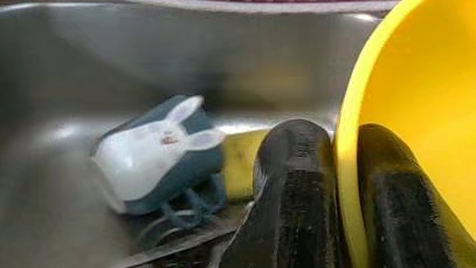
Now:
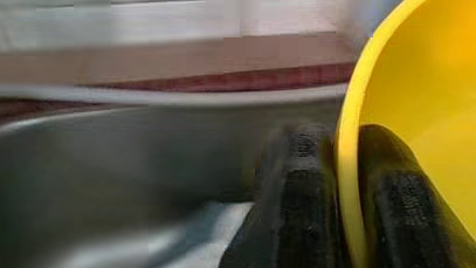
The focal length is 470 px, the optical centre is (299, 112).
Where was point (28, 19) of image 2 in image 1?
out of view
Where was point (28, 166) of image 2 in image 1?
[32, 40]
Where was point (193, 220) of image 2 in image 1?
[160, 105]
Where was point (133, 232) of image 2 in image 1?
[117, 112]
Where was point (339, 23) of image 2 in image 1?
out of view
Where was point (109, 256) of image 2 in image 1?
[95, 129]
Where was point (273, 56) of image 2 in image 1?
out of view
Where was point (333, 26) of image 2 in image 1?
out of view
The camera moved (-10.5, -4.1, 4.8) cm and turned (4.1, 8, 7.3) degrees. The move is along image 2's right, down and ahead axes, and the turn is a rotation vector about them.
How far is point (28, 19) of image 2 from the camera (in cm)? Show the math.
In image 1: out of view, so can't triangulate
Estimated depth ≈ 37.4 cm
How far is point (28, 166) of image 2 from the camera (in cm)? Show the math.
In image 1: (32, 40)
Lens distortion: small
Without the rotation = (32, 40) rotated by (-4.1, -8, -7.3) degrees = (-66, 111)
Disparity in x = -66 - 28 = -94 px
Pixels from centre = -66 - 299 = -365 px
Depth = (focal length * move right - pixels from centre * move ahead) / disparity = (470 * (-10.5) - (-365) * 4.8) / (-94) = (-4935 - (-1752)) / (-94) = -3183 / (-94) = 33.9 cm
